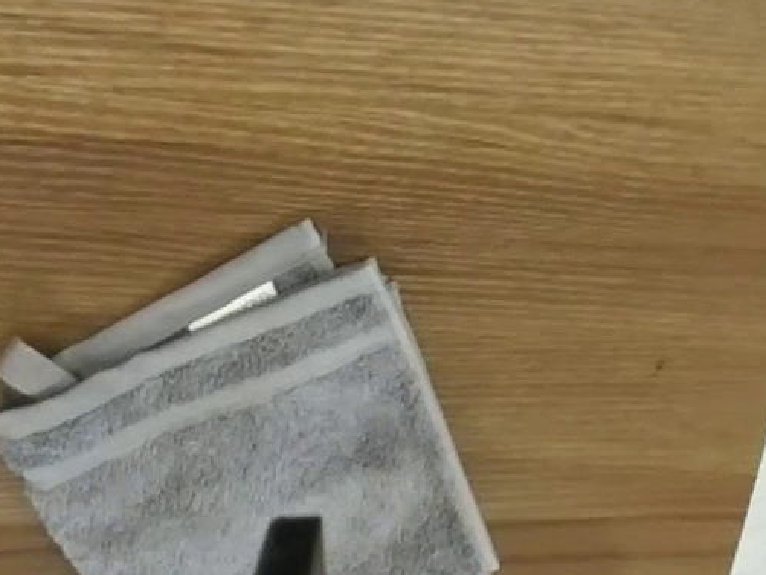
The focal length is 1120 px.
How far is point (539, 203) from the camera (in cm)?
49.0
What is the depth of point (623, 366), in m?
0.536
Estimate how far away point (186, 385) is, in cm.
45.7
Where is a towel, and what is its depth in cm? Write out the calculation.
Position in the image: (235, 421)
Edge pixels: (54, 538), (430, 387)
Span in the image = √((430 - 54)² + (538 - 387)²) = 405 px
Physical span ≈ 17.4 cm
Depth = focal length · physical span / span in the image = 1120 · 17.4 / 405 = 48.1 cm
